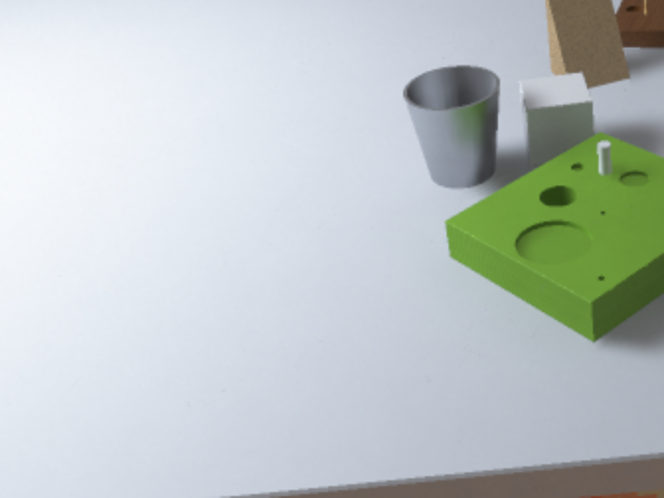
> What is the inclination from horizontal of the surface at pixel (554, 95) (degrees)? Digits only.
1
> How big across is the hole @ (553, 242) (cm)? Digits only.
5.4
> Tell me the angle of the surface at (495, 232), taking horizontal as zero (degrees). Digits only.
0
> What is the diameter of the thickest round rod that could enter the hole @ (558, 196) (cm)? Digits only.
2.9
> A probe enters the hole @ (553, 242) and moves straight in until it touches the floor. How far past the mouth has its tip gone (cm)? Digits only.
0.4
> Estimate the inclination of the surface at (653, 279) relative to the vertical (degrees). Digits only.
0
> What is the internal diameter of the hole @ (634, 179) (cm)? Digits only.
2.3
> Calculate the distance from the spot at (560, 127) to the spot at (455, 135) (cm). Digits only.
9.3
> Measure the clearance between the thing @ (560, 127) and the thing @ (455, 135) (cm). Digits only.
2.2
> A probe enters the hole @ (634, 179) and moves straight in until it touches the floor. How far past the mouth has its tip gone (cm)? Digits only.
0.3
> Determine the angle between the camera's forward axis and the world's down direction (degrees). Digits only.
56
